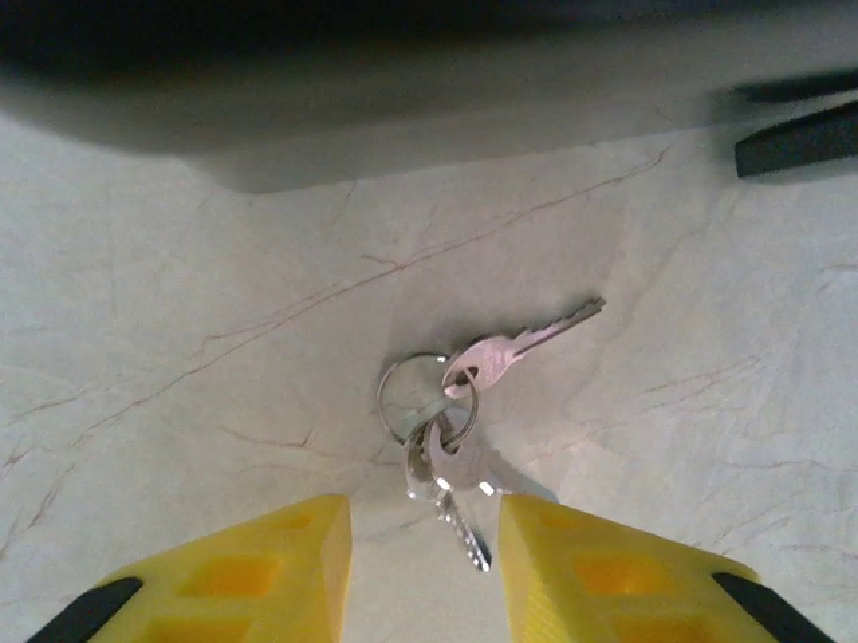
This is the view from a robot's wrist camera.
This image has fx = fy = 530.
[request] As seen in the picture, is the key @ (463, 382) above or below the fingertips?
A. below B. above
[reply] B
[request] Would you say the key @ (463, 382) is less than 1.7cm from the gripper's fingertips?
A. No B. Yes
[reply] A
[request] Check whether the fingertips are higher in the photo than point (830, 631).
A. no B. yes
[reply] B
